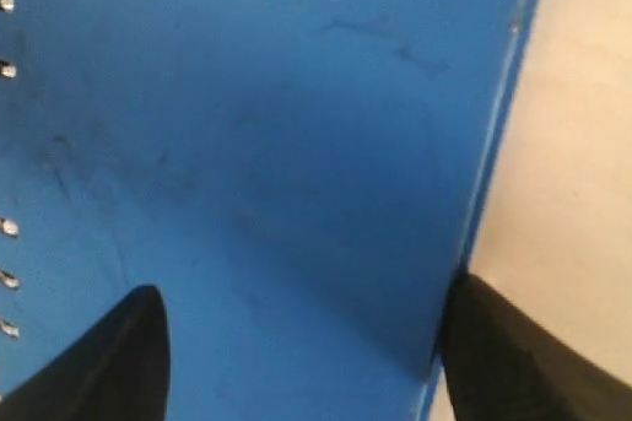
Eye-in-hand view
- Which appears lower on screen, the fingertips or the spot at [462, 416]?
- the spot at [462, 416]
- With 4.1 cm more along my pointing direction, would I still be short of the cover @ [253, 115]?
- nope
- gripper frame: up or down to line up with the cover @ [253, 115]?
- up
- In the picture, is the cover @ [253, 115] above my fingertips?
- yep
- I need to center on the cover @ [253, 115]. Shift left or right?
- left
